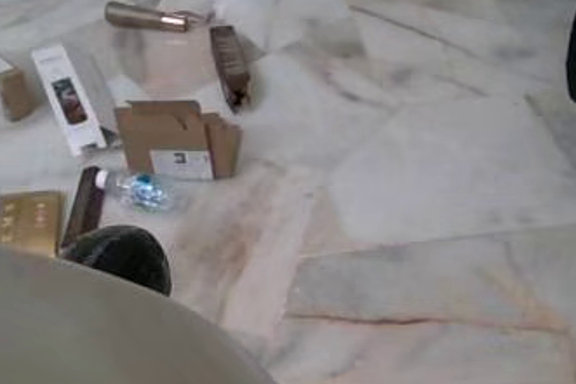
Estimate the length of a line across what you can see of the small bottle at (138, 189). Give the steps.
Actual span: about 11.7 cm
Edge pixels: (94, 179), (172, 198)
Span in the image = sqrt((172 - 94)^2 + (198 - 179)^2) = 80 px
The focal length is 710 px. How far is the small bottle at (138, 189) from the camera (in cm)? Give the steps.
Depth = focal length * actual span / span in the image = 710 * 11.7 / 80 = 103.8 cm
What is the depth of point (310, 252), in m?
0.967
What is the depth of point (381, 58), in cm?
124.5
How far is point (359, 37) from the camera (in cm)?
128.5
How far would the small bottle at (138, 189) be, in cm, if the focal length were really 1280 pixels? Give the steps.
Depth = focal length * actual span / span in the image = 1280 * 11.7 / 80 = 187.2 cm
